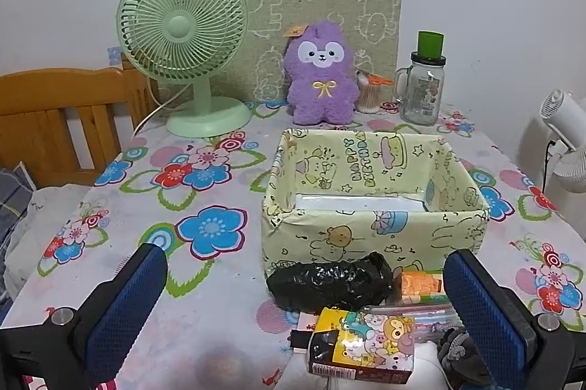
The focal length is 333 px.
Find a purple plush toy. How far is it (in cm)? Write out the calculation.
Position in the image: (322, 78)
Opposite edges: (287, 78), (357, 70)
Span in the image = √((357 − 287)² + (78 − 70)²) = 70 px
Real span ≈ 13.9 cm
Distance from the camera = focal length × real span / span in the image = 333 × 13.9 / 70 = 66.1 cm
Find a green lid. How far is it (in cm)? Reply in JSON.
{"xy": [429, 44], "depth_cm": 57.6}
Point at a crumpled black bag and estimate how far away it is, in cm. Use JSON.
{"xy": [331, 281], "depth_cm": 24.9}
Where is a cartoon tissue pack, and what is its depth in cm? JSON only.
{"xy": [362, 346], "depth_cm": 20.2}
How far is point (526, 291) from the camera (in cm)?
27.2
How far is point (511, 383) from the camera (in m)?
0.053
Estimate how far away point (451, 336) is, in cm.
21.1
